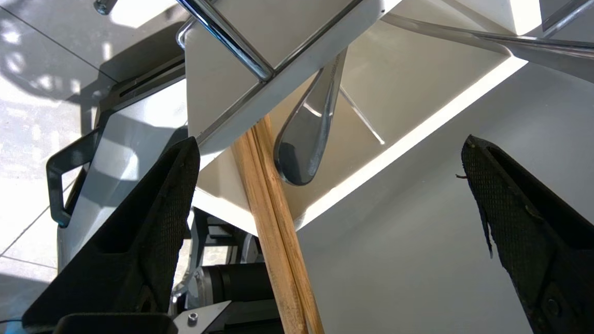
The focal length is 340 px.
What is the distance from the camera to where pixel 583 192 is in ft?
1.352

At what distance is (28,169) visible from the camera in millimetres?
740

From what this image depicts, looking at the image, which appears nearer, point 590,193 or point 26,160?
point 590,193

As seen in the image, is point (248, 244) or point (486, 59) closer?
point (486, 59)

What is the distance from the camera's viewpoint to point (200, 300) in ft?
1.462

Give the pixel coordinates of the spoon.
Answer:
(305, 141)

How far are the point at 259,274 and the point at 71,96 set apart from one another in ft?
1.709

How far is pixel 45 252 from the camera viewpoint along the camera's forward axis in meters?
0.903

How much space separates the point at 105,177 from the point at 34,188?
38.8 cm

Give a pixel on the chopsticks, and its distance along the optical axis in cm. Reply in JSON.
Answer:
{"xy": [277, 235], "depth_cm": 16.5}

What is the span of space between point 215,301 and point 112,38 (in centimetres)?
50.8

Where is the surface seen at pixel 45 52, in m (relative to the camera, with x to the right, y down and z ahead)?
(-0.453, -0.207, 0.609)

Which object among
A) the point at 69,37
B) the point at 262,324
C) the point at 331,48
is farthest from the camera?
the point at 69,37

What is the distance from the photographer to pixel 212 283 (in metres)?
0.452

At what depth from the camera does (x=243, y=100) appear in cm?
13.6

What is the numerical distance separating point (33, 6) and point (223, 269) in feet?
1.767

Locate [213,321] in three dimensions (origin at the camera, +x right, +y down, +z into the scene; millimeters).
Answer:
(-92, 171, 372)

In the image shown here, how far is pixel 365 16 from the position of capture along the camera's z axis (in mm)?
117

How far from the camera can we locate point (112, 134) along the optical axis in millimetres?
493
